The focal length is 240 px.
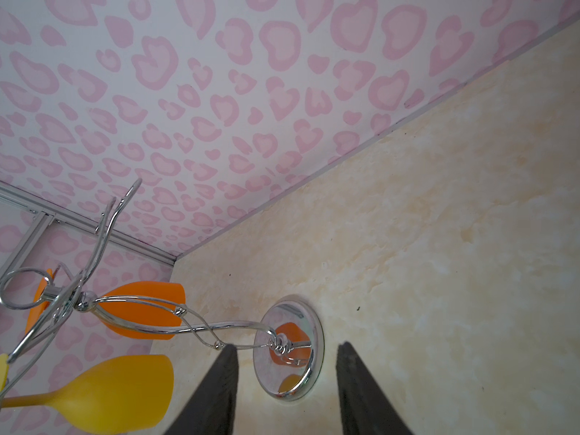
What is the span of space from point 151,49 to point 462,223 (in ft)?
1.831

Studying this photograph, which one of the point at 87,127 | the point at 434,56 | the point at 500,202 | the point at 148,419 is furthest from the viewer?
the point at 87,127

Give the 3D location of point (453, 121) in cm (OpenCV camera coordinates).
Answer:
(27.2, -15.0, 41.4)

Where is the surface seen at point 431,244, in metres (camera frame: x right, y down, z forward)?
(0.201, 0.036, 0.351)

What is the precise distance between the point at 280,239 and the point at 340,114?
28.4 centimetres

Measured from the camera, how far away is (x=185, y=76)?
1.478 feet

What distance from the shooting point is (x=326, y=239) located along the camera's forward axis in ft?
1.573

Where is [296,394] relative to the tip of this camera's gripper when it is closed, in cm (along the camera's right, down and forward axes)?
(1.3, 20.1, 27.5)

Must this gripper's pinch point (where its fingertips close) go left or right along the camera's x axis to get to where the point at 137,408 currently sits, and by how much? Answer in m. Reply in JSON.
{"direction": "left", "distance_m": 0.175}

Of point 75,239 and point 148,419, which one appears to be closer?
point 148,419

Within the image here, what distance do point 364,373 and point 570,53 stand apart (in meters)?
0.519

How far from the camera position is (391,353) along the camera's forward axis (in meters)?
0.323

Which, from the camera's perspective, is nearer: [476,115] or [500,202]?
[500,202]

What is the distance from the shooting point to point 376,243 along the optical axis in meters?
0.405

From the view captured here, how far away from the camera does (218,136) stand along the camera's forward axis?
547mm

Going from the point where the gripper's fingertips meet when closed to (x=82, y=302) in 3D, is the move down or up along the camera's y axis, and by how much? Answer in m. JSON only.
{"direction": "down", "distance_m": 0.027}

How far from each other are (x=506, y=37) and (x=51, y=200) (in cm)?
112.4

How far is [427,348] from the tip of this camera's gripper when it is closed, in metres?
0.285

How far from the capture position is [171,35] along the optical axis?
1.325 feet

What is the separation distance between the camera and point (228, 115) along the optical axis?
0.508 metres

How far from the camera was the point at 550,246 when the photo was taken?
0.271 m

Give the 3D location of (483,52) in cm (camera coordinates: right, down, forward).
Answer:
(32.3, -25.8, 41.6)

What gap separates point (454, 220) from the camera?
1.134 feet

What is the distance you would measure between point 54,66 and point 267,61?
39.4 centimetres

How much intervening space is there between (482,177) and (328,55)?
0.984 feet

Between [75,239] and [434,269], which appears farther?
[75,239]

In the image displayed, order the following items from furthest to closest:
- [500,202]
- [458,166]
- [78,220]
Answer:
[78,220], [458,166], [500,202]
